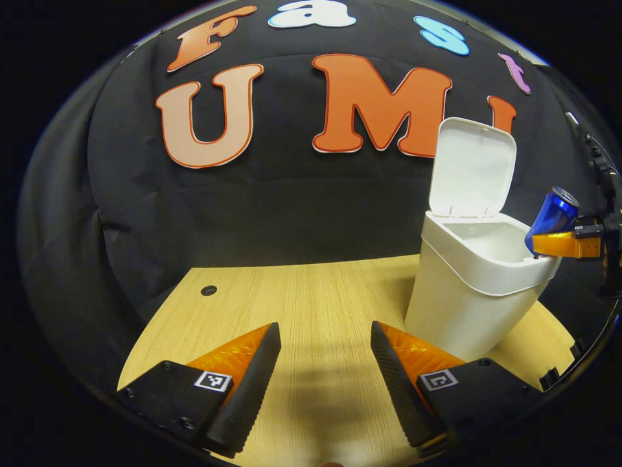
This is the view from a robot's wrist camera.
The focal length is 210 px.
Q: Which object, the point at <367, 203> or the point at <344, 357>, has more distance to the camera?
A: the point at <367, 203>
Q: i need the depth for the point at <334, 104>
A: 0.384 m
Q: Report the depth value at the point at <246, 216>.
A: 0.543 m
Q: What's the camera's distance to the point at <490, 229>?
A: 0.315 m
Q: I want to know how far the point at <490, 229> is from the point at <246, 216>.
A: 0.595 m
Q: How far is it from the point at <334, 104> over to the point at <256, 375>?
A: 0.520 m
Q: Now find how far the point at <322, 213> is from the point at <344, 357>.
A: 0.395 m
